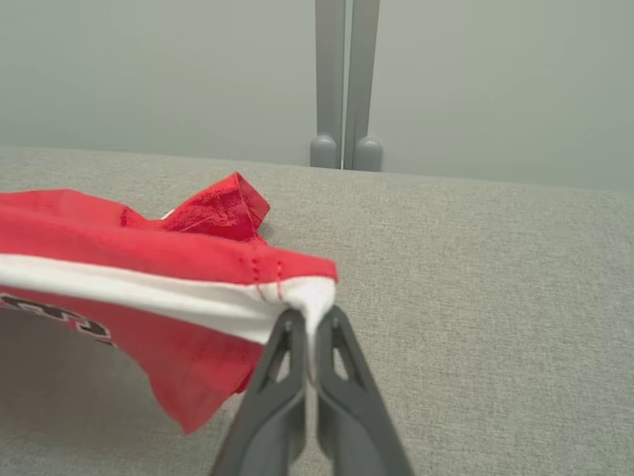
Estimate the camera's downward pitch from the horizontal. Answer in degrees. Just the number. 42
